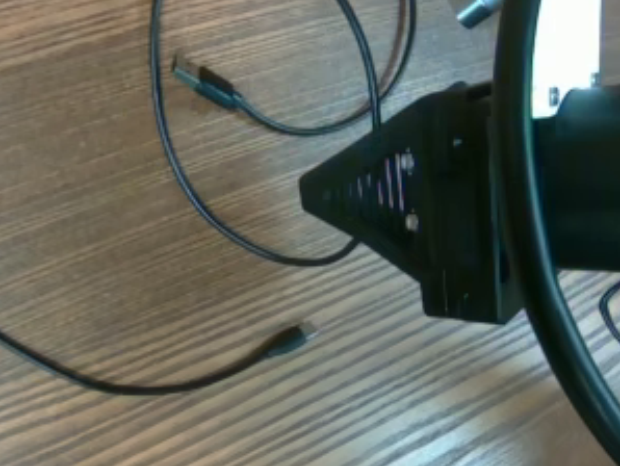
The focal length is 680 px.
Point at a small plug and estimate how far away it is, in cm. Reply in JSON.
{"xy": [202, 78], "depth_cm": 30.2}
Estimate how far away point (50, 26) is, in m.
0.279
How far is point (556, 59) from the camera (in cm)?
21.3
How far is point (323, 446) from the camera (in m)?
0.351
